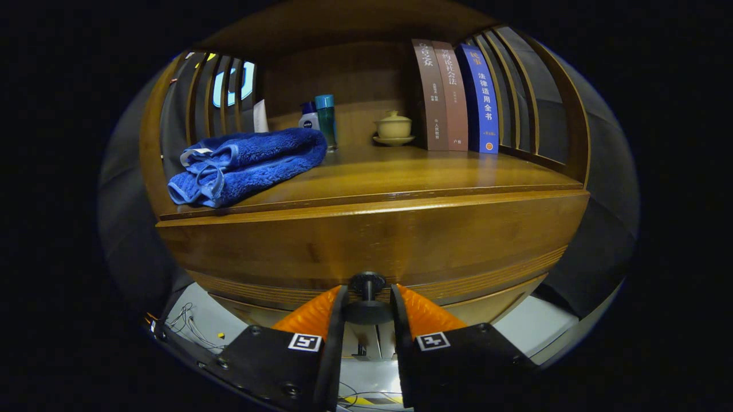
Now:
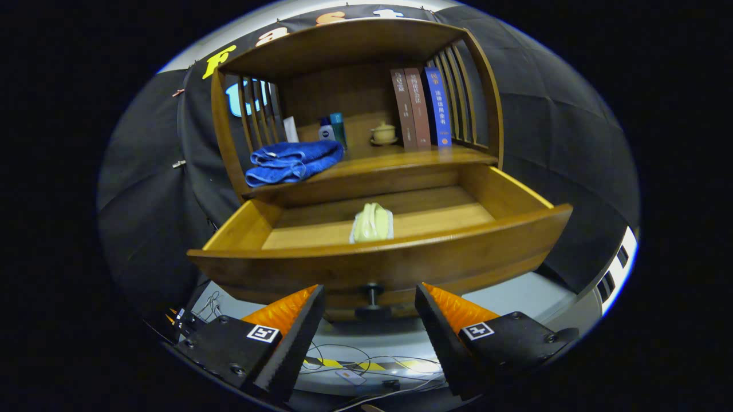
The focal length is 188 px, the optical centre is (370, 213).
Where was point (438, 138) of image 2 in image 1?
[481, 141]
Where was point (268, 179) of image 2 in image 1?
[187, 195]
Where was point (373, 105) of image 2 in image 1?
[380, 91]
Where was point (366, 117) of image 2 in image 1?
[369, 106]
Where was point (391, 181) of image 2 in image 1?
hidden
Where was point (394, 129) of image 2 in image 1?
[411, 122]
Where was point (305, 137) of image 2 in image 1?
[282, 131]
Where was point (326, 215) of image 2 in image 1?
hidden
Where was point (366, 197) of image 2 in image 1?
hidden
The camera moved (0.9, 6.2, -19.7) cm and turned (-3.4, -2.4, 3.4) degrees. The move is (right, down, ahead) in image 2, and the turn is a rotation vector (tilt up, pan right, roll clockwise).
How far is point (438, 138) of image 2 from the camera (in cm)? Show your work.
Same point in image 1: (481, 141)
Lens distortion: too large to triangulate
Depth by eye ≈ 42.8 cm
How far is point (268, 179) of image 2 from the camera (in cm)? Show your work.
Same point in image 1: (187, 195)
Lens distortion: too large to triangulate
Depth by eye ≈ 33.1 cm
